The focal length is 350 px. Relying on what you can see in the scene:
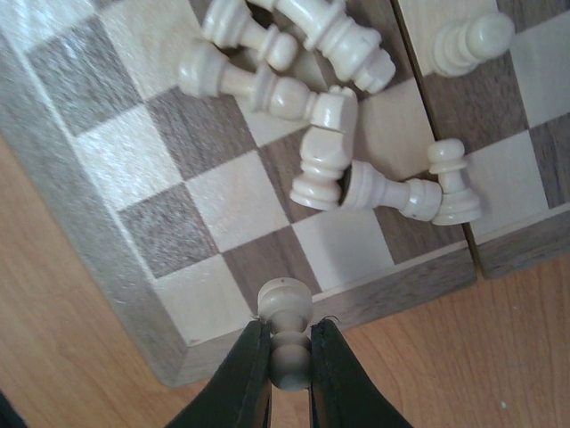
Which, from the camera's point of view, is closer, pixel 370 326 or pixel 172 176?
pixel 172 176

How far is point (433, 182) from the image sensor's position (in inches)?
4.57

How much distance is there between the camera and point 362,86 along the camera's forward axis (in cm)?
10.6

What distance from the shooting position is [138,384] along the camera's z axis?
187mm

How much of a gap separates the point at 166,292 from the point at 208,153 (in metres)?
0.06

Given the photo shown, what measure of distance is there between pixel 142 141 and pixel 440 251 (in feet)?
0.38

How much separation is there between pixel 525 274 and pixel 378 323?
71 millimetres

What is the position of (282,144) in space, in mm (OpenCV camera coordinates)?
(-1, -24, 123)

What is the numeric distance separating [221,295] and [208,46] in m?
0.09

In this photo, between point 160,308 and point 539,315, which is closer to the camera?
point 160,308

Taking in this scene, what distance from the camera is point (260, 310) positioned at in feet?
0.31

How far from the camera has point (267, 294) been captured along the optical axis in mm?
94

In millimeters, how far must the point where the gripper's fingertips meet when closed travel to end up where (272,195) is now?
52

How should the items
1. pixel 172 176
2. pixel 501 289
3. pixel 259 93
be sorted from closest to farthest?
pixel 259 93, pixel 172 176, pixel 501 289

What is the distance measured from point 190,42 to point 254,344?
9.7 cm

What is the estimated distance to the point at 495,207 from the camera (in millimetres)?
125

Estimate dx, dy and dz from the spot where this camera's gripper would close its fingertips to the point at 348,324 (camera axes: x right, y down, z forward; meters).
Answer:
(0.025, 0.011, 0.047)

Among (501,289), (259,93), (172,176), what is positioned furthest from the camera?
(501,289)

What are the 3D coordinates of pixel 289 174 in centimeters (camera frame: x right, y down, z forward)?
(0.2, -1.4, 12.6)

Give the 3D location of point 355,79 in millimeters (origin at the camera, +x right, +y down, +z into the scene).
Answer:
(21, -40, 105)

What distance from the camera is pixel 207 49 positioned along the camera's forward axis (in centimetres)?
10.3

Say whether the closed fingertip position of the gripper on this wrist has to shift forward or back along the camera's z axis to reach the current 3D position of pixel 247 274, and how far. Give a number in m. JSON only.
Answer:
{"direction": "forward", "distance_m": 0.042}

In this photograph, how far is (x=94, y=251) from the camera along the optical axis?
0.14m

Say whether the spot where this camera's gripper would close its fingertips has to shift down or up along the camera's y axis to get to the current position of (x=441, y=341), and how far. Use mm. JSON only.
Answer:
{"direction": "down", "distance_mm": 29}

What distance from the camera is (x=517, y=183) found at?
0.12 m

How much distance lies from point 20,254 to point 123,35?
12.1 centimetres
